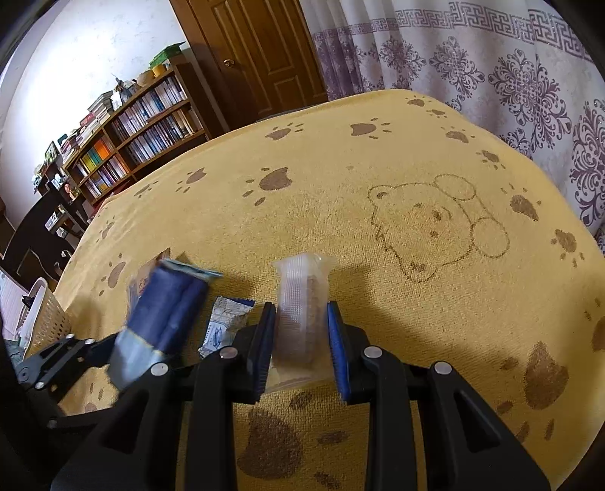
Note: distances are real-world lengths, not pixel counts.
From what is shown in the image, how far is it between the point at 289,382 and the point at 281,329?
0.091 ft

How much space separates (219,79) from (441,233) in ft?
5.729

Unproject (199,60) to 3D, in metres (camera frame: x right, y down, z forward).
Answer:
(-0.707, -1.307, 1.102)

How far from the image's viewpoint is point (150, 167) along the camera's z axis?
5.248 feet

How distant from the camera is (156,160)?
1573 millimetres

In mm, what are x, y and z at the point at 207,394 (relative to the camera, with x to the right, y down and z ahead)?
(-28, 44, 55)

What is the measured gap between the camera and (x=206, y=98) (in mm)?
1299

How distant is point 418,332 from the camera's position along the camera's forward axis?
11.0 cm

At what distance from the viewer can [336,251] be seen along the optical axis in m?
0.162

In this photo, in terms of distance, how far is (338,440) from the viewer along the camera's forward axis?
0.086 m

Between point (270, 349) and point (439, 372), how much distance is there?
68 mm

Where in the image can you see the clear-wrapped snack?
(303, 302)

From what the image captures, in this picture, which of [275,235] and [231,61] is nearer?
[275,235]

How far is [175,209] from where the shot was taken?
0.281 metres

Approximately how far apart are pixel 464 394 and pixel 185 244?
0.251 metres

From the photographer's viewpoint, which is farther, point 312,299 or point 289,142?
point 289,142

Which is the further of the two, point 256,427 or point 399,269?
point 399,269

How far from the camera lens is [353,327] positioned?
9.7cm
